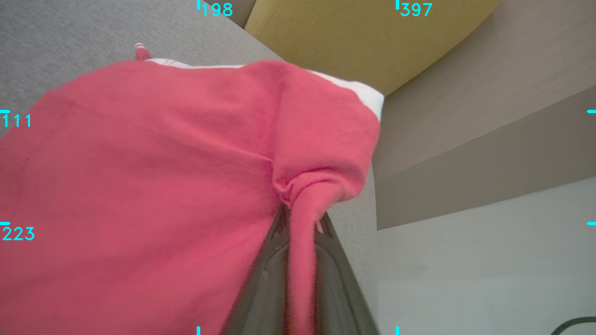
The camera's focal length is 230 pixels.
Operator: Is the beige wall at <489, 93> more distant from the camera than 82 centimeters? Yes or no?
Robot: No
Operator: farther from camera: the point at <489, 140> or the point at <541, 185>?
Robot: The point at <541, 185>
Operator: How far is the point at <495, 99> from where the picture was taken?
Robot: 32.7 centimeters
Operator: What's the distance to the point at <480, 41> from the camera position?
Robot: 38.1 centimeters
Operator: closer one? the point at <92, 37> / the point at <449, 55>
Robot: The point at <92, 37>
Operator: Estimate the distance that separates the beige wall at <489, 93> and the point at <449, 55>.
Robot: 13.5 centimeters
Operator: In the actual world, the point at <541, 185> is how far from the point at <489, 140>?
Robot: 17.9 centimeters
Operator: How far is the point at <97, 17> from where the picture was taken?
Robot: 18.9 centimeters
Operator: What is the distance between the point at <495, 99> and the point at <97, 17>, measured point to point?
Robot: 48.7 centimeters
